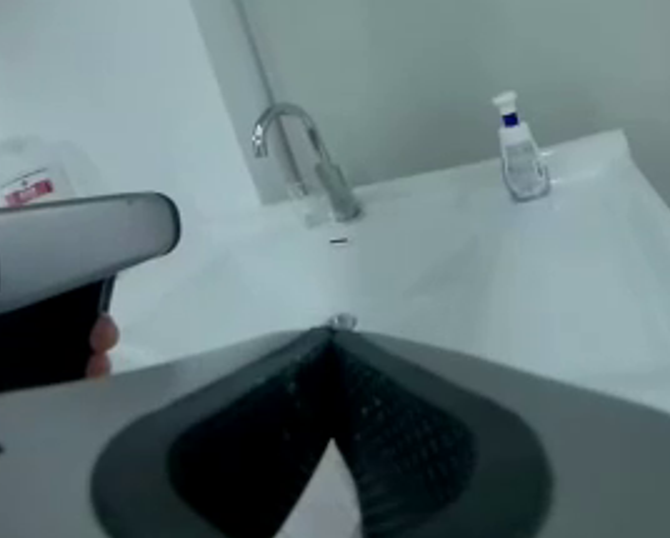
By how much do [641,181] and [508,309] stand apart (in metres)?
0.277

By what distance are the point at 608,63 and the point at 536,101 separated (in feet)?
0.515

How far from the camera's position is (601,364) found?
0.229 meters

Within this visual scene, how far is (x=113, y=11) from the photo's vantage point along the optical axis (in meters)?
0.782

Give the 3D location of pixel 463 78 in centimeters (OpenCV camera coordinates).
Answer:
(26.2, -36.9, 66.0)

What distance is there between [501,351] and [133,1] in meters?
1.074

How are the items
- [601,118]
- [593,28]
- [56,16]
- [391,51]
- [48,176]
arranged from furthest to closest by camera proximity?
1. [48,176]
2. [56,16]
3. [391,51]
4. [601,118]
5. [593,28]

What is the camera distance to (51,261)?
107mm

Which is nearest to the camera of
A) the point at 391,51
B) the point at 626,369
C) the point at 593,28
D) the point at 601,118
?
the point at 626,369

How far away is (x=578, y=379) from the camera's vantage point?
229 millimetres

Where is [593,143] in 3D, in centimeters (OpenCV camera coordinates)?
(40.5, -17.2, 49.0)

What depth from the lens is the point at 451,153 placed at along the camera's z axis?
2.496 feet

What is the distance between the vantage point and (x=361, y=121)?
81.2cm

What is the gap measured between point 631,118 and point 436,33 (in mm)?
423

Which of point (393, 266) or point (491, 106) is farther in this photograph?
point (491, 106)

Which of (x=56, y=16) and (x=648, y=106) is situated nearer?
(x=648, y=106)

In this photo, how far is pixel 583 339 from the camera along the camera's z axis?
0.257 metres

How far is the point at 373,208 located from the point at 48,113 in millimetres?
1353

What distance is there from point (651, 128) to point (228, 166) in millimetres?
921

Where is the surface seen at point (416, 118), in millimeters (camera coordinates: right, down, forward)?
(176, -316, 751)

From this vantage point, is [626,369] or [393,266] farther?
[393,266]

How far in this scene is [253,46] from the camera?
82.0cm

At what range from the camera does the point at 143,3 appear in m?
0.727
